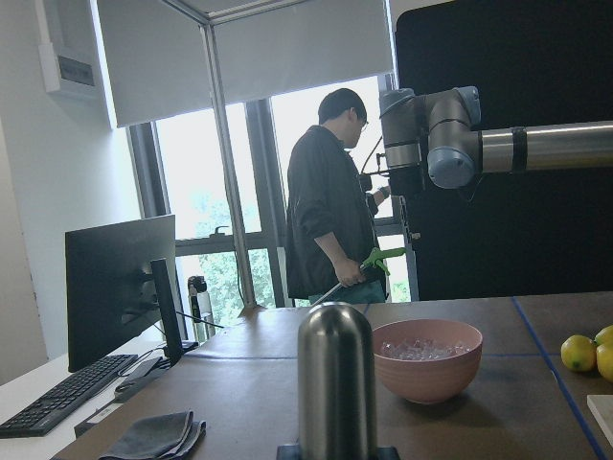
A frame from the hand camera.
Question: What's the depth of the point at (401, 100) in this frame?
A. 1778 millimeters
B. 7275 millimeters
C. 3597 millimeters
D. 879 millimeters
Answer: D

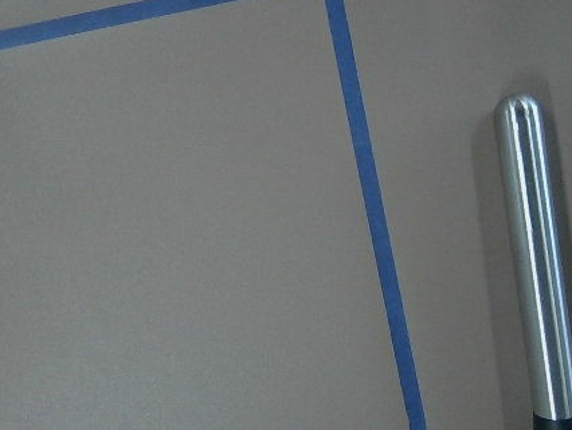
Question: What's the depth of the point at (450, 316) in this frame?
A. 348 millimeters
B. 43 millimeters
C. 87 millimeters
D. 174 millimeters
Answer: A

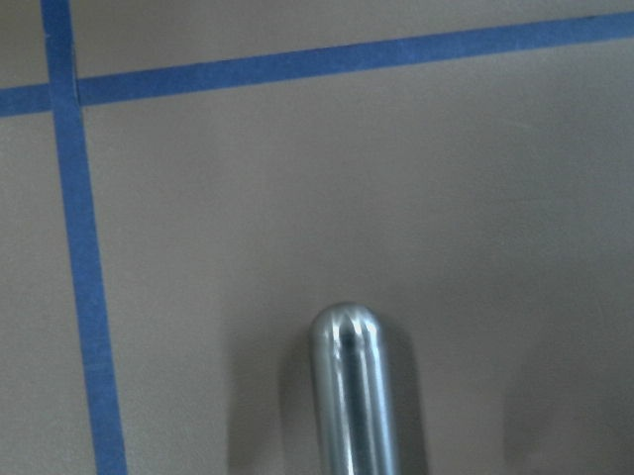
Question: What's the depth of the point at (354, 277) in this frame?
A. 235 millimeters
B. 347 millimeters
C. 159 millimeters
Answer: C

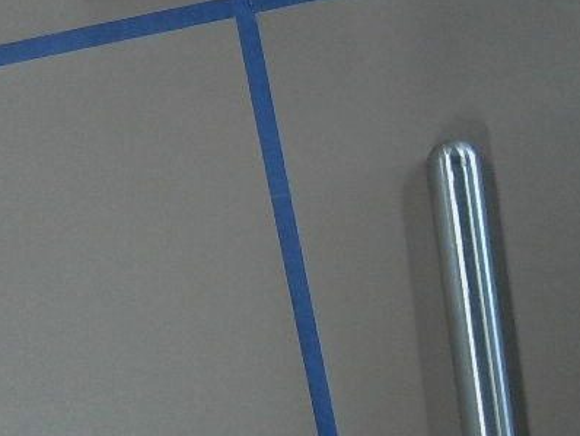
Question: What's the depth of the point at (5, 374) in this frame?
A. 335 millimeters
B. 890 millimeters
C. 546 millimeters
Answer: A

